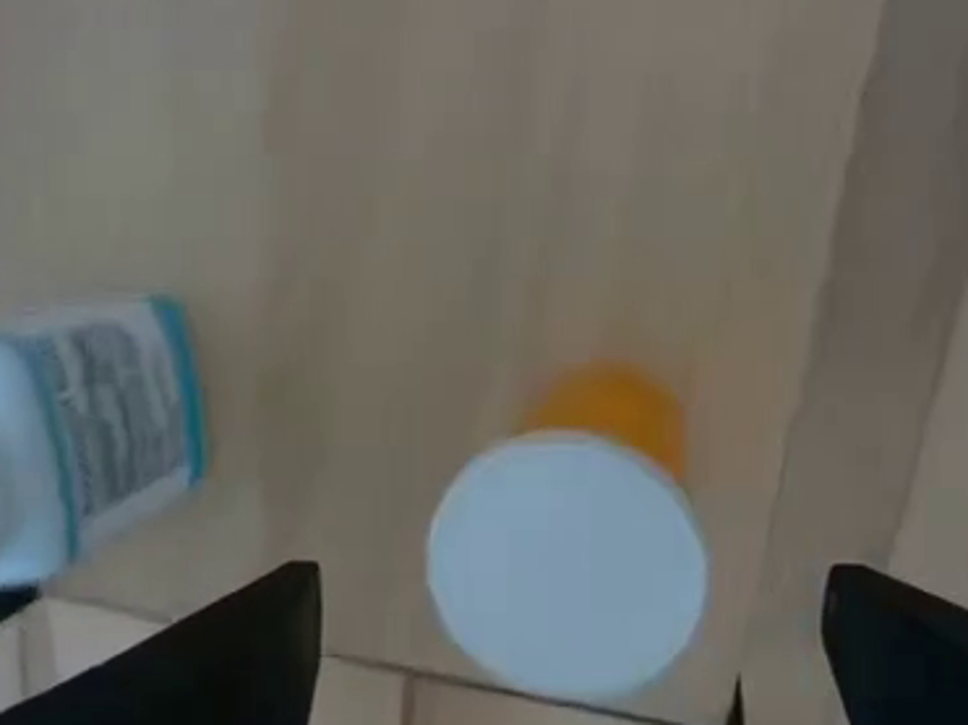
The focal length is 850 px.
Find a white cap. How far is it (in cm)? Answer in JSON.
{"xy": [567, 564], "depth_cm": 14.4}
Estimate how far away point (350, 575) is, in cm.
22.9
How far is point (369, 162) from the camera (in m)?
0.191
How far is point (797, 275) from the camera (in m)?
0.182
